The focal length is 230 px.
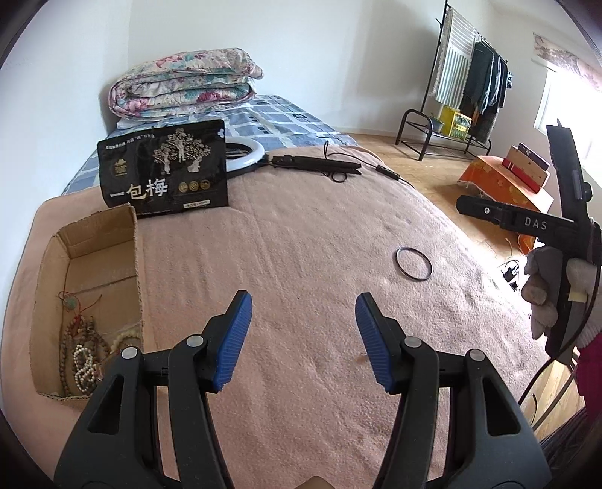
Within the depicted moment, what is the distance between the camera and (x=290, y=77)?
4.450 ft

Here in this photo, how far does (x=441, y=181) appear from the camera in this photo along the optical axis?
1.437 metres

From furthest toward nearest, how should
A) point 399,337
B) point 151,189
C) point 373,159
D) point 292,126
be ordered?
1. point 292,126
2. point 373,159
3. point 151,189
4. point 399,337

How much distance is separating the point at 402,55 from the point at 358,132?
897mm

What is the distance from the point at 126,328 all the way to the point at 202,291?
0.113m

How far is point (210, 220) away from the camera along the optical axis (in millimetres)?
358

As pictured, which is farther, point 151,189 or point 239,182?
point 239,182

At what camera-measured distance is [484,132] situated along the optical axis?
1.676 metres

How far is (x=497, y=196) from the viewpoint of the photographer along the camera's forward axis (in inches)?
45.20

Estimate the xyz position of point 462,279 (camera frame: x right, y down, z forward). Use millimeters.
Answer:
(282, 74, 332)

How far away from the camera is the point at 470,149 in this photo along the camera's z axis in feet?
7.651

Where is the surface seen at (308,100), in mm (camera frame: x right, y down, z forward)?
(51, -1034, 1539)

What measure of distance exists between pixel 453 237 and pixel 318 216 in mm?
291

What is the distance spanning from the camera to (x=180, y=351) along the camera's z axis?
69 millimetres

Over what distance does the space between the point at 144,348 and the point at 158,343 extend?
2.61 inches

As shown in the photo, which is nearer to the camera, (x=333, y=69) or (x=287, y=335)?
(x=287, y=335)

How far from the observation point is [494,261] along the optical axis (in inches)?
33.82

